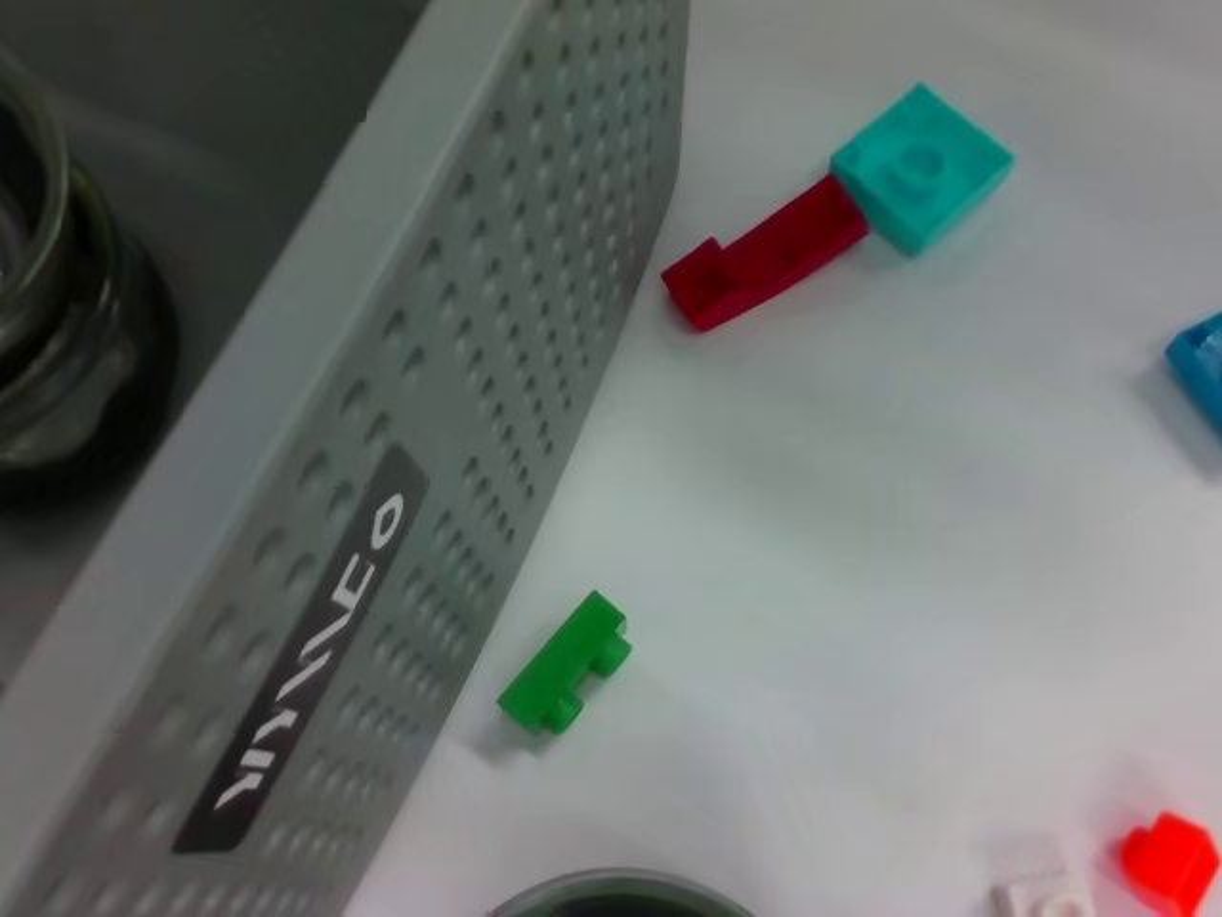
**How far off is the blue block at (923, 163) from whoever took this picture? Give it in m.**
about 0.285 m

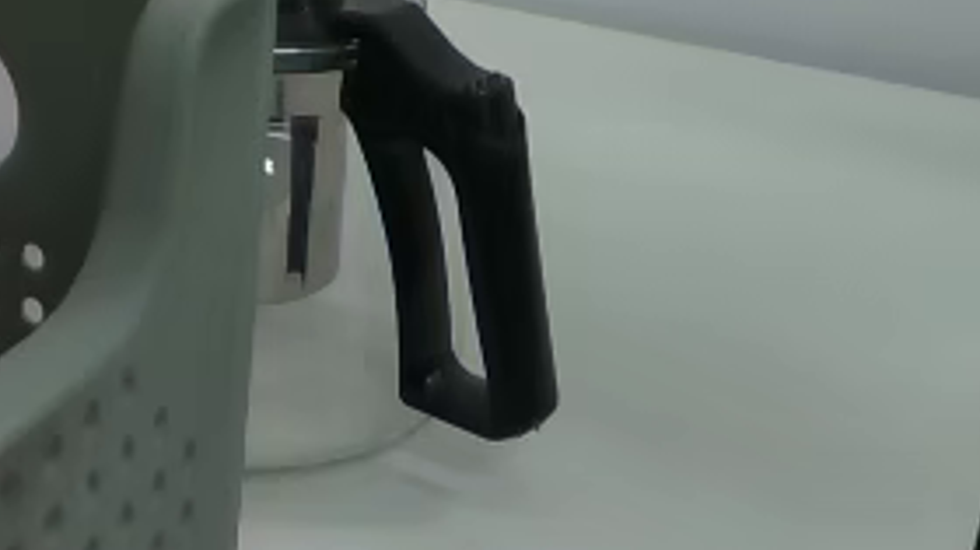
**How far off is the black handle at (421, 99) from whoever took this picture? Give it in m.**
about 0.502 m

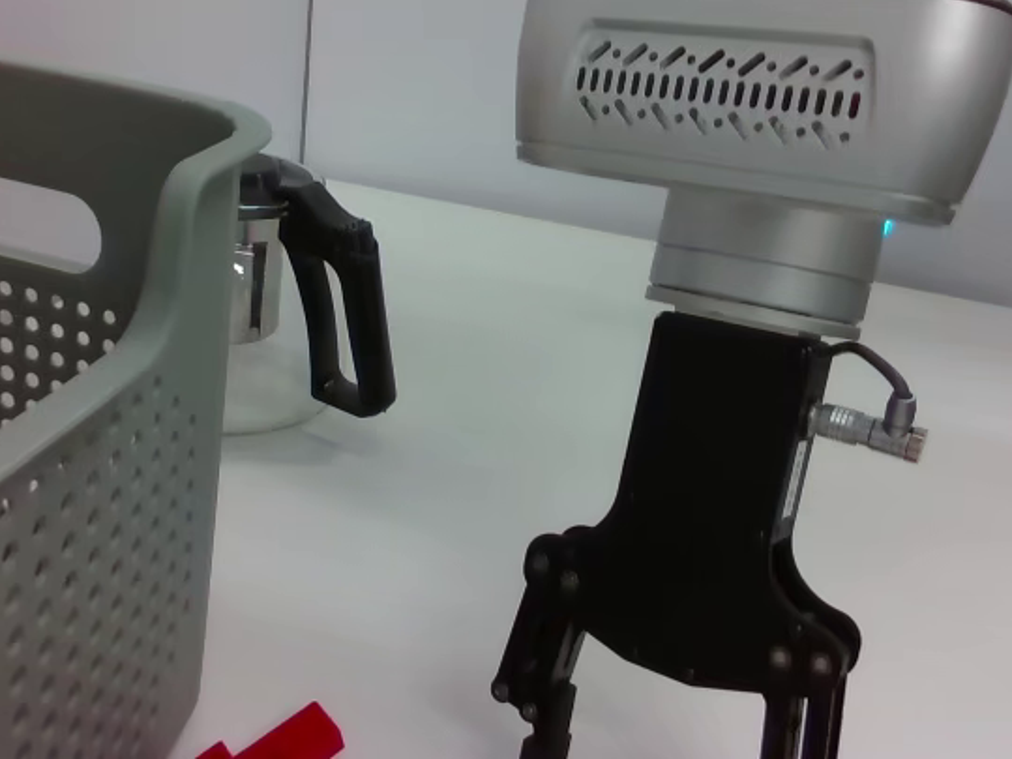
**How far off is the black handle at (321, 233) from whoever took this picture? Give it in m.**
about 0.500 m

